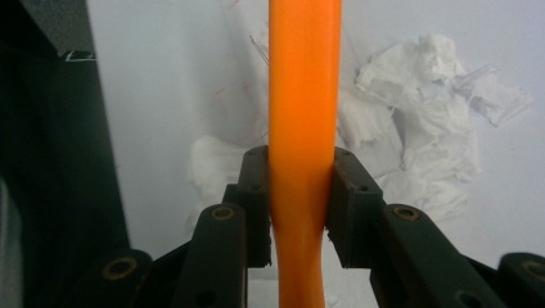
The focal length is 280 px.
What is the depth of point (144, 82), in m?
0.22
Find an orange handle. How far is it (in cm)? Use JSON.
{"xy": [303, 19], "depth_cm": 8.0}
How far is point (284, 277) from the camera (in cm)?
9.9
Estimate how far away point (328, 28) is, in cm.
8.1
